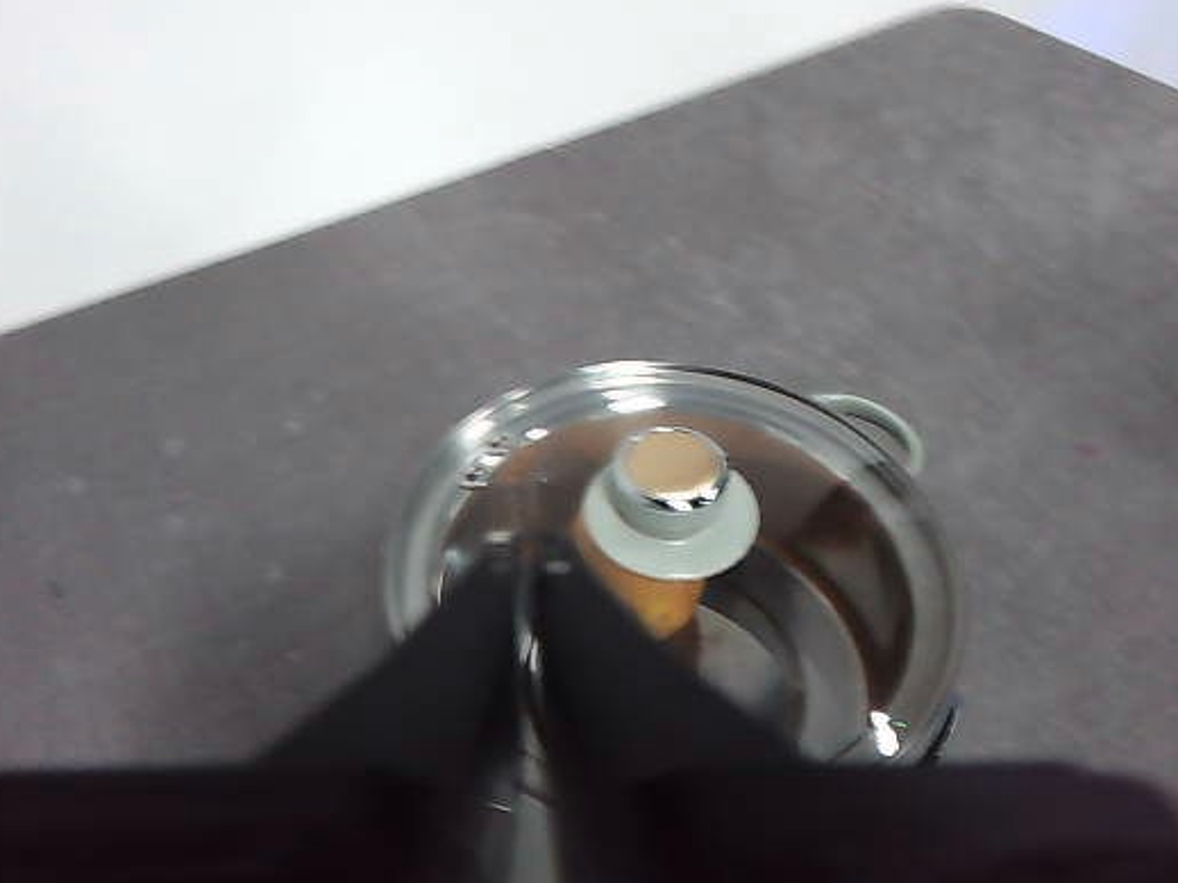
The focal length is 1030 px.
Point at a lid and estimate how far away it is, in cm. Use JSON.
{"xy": [825, 625], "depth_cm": 51.0}
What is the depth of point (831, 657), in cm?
50.0
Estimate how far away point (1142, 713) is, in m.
0.52
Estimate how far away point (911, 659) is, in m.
0.41
